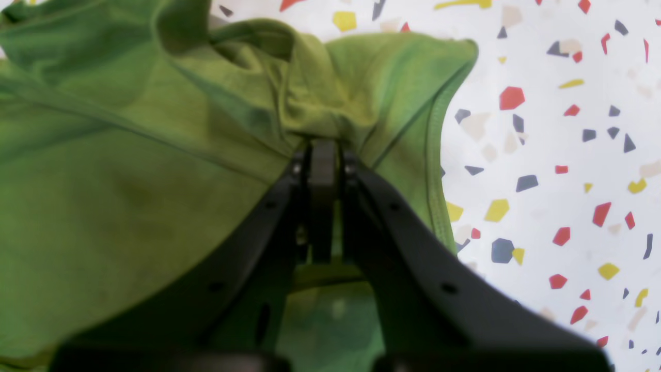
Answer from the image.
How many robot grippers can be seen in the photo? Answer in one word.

One

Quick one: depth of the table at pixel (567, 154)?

5.9 inches

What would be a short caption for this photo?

Gripper over rumpled green fabric

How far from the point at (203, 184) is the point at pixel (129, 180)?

1.4 inches

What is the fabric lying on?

A white speckled surface

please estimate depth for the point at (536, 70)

5.8 inches

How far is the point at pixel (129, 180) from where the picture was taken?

5.4 inches

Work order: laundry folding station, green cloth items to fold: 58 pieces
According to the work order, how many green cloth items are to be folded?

The work order lists 58 pieces to fold.

